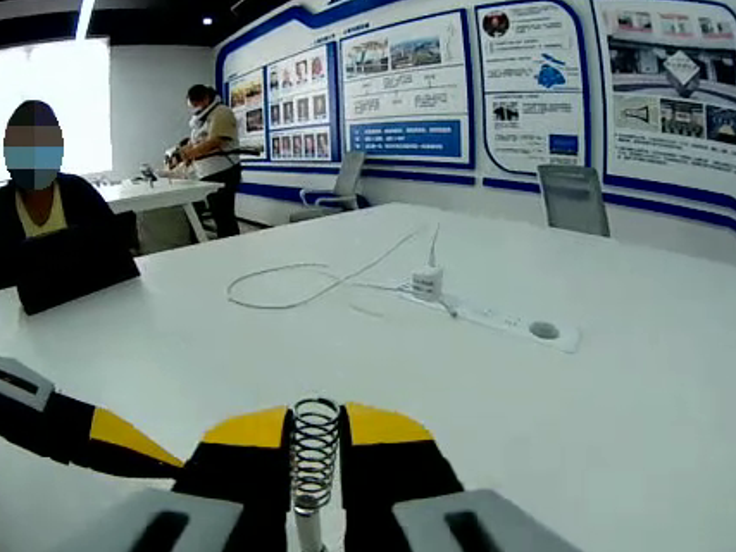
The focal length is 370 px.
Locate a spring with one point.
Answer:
[312,456]

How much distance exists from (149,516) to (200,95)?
9.185ft

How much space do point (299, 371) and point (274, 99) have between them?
11.968 feet

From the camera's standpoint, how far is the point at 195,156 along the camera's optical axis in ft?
7.335

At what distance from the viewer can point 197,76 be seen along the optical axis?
3861 millimetres

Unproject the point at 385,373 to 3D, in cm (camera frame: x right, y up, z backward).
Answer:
(1.8, -9.2, -33.5)

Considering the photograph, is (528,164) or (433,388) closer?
(433,388)

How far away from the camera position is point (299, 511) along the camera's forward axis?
0.133 metres

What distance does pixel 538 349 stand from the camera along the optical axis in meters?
0.361

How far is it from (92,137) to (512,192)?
434.1cm

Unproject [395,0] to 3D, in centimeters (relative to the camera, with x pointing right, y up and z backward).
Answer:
(27.4, 197.2, -208.3)

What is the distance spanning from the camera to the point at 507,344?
0.376 m

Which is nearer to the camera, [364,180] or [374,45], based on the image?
[374,45]

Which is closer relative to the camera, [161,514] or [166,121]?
[161,514]

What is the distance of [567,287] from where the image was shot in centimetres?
51.6

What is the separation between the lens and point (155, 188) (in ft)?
6.491

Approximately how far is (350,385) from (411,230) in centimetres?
60.1

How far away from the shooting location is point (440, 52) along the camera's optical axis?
2.039 m
